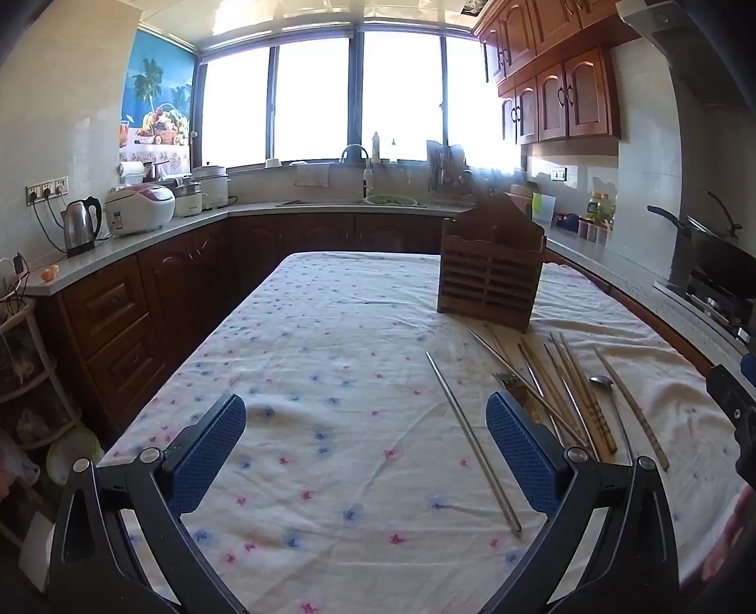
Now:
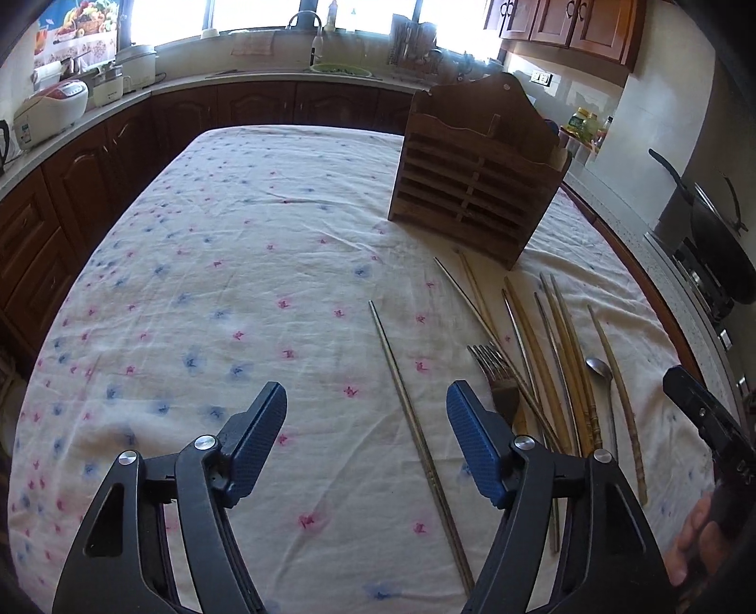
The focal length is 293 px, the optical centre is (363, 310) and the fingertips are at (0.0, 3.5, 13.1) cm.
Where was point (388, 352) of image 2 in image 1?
[439, 376]
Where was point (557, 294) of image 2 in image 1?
[564, 343]
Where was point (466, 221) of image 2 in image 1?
[489, 304]
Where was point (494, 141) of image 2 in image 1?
[496, 244]
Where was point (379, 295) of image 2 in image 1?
[432, 350]
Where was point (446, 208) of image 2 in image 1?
[474, 297]
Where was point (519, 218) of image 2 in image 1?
[525, 294]
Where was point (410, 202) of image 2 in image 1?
[450, 297]
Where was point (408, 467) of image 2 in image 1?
[454, 429]
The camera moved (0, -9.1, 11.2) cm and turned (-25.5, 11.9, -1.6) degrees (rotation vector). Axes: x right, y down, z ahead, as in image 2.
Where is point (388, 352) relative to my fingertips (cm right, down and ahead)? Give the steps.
Same point in image 1: (439, 376)
Lens distortion: small
Corrected for the turn = (439, 376) rotated by (25.5, -11.9, 1.6) degrees = (376, 244)
Disparity in y = 244 - 352 = -108 px
Pixels from centre = 244 - 310 = -66 px
Depth = (focal length * move down - pixels from centre * move ahead) / disparity = (293 * (-9.1) - (-66) * 11.2) / (-108) = (-2666.3 - (-739.2)) / (-108) = -1927.1 / (-108) = 17.8 cm
Right of the camera = (x - centre x) * depth / focal length = (388 - 363) * 17.8 / 293 = 1.5 cm
Down from the camera = (y - centre y) * depth / focal length = (352 - 310) * 17.8 / 293 = 2.6 cm
Offset = (right, down, depth) - fingertips = (1.5, 2.6, 17.8) - (0.0, 3.5, 13.1) = (1.5, -0.9, 4.7) cm
Between the fingers? no
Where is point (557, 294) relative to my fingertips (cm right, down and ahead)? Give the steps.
Same point in image 1: (564, 343)
Lens distortion: too large to triangulate
Estimated depth ~ 26.3 cm
Right of the camera ~ 20.7 cm
Down from the camera ~ -1.7 cm
Offset = (right, down, depth) - fingertips = (20.7, -1.7, 26.3) - (0.0, 3.5, 13.1) = (20.7, -5.2, 13.2) cm
Between the fingers? no
